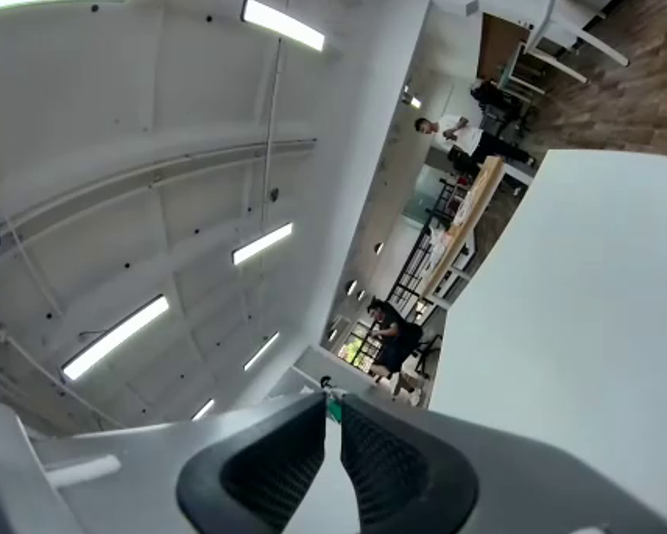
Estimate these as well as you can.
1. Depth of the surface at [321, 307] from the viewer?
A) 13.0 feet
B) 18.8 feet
B) 18.8 feet
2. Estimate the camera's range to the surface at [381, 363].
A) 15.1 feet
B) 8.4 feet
B) 8.4 feet
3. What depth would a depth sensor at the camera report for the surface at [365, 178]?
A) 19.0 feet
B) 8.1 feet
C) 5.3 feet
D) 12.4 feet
D) 12.4 feet
